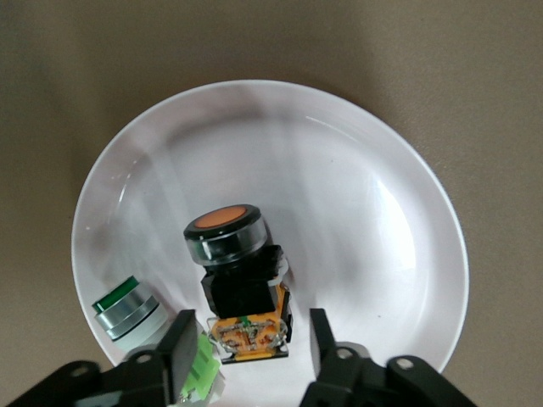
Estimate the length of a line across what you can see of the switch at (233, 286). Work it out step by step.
True size ≈ 3.7 cm
Endpoints: (204, 294), (285, 274)
Size in the image = √((285 - 204)² + (294 - 274)²) = 83 px
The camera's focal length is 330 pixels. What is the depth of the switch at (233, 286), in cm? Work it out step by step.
Distance from the camera = focal length · true size / size in the image = 330 · 3.7 / 83 = 14.7 cm
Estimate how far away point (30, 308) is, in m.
0.198
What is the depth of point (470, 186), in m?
0.144
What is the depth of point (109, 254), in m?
0.170
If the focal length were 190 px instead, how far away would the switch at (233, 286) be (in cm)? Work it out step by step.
Distance from the camera = focal length · true size / size in the image = 190 · 3.7 / 83 = 8.5 cm
